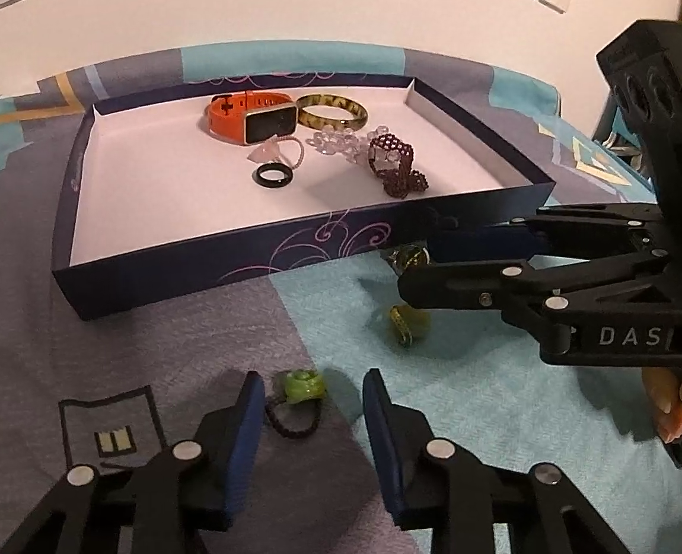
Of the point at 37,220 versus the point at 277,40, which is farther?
the point at 277,40

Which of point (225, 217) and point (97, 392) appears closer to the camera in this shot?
point (97, 392)

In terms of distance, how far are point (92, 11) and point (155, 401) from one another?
339 millimetres

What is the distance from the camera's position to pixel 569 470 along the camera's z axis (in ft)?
0.396

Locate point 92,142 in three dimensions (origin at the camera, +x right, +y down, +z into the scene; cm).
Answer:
(-17.4, -9.9, 20.2)

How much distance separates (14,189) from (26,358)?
15.1cm

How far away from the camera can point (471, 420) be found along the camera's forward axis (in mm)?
133

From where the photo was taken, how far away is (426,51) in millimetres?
400

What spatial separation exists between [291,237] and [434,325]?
75 millimetres

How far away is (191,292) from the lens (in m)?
0.148

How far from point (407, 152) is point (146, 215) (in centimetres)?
17.0

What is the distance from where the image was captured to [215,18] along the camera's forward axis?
0.895ft

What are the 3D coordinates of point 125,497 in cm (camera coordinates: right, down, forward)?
(-4.6, 4.8, 5.8)

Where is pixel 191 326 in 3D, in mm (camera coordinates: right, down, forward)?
(-61, 20, 139)

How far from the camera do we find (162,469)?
0.211ft

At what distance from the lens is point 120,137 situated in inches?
8.84

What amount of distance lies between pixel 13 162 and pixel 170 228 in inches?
7.37

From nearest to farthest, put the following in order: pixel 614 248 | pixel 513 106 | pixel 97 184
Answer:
1. pixel 614 248
2. pixel 97 184
3. pixel 513 106

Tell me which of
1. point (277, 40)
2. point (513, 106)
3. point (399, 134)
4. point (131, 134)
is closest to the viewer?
point (131, 134)

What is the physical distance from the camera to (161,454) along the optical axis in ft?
0.228

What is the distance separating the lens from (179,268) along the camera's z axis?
13.5cm

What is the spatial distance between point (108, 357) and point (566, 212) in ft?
0.729

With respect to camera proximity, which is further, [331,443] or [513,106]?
[513,106]
